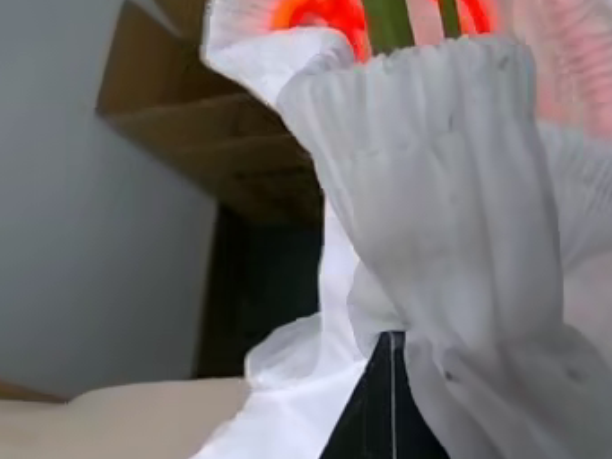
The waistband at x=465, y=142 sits 6 centimetres from the camera.
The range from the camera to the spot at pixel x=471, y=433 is 6 centimetres.
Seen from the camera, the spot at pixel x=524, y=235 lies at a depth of 6 centimetres.
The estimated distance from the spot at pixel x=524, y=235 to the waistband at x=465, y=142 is 1 centimetre.
